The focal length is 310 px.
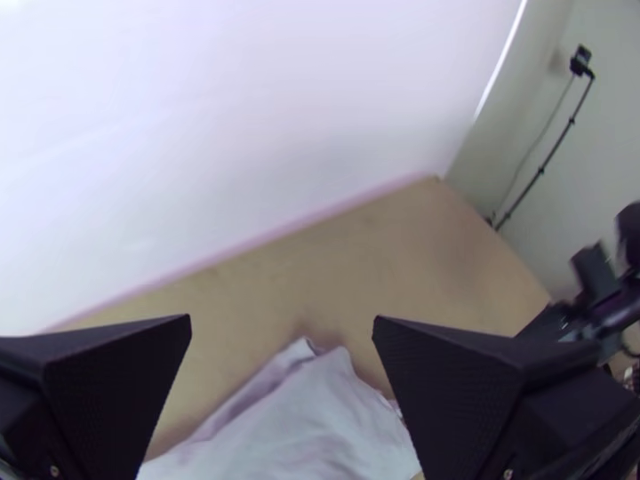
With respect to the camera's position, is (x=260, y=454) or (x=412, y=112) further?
(x=412, y=112)

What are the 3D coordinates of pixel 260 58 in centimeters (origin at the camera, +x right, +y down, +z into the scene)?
(-5.4, -18.4, 26.7)

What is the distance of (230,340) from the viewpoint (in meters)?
0.37

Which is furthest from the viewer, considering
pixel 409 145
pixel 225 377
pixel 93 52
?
pixel 409 145

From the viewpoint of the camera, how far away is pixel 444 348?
0.07 m

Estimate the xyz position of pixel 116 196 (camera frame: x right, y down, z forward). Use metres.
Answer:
(-0.209, -0.047, 0.267)

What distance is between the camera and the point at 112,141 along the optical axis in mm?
225

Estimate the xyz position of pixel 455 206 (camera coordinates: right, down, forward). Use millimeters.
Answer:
(326, -79, 683)

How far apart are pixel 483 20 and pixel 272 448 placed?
0.82m

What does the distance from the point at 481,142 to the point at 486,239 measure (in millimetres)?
532

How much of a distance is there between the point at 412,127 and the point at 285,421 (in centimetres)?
54.1

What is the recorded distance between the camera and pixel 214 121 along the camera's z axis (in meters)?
0.29

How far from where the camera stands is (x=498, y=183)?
140.9 centimetres

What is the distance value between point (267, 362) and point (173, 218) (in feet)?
0.71

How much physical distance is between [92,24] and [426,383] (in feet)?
0.94

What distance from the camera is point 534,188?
3.975 feet

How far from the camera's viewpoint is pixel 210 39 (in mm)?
218

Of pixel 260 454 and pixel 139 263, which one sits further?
pixel 139 263

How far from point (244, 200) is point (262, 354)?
207mm

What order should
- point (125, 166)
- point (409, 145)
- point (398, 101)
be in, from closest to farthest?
point (125, 166) → point (398, 101) → point (409, 145)

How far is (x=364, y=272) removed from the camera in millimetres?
499

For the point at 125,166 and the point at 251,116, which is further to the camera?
the point at 251,116

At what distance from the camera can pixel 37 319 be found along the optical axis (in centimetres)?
27.1
